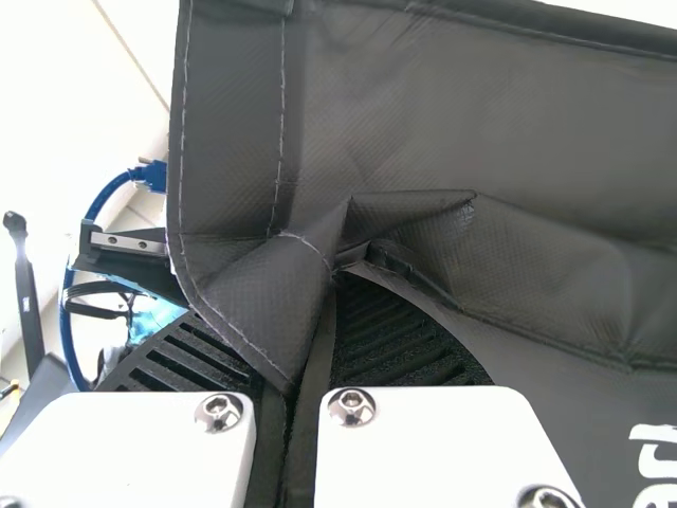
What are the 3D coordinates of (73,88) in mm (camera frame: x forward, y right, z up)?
(2139, -1383, 858)

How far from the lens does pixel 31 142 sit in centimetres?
209.4

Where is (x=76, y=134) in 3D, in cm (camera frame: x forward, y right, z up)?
(228.9, -146.1, 65.9)

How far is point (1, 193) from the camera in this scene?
209.5 cm

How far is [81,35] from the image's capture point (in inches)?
80.35

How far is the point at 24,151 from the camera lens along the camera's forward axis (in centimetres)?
209.3

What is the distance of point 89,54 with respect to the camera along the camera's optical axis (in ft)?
6.948

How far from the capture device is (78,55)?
207.4cm

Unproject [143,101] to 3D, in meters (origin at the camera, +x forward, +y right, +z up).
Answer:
(2.553, -1.213, 0.943)

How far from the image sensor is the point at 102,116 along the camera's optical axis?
7.765 ft

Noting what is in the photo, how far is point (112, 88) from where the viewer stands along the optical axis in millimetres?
2332

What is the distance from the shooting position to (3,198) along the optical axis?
6.929ft

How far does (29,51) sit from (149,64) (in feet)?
2.109
